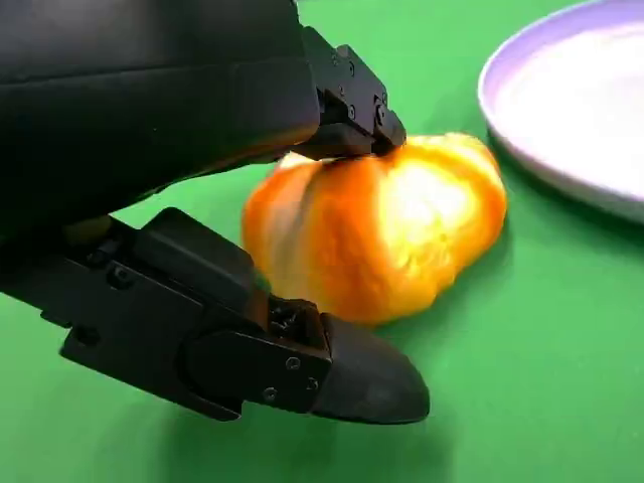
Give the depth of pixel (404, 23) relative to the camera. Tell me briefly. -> Depth: 358 mm.
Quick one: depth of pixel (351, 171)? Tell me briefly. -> 134 mm.
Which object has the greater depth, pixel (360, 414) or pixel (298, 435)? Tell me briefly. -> Probably pixel (298, 435).
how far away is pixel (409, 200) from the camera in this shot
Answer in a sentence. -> It's about 130 mm away.
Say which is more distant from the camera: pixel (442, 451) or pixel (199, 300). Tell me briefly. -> Pixel (442, 451), by depth.
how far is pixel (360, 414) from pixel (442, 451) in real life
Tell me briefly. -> Roughly 41 mm in a straight line.
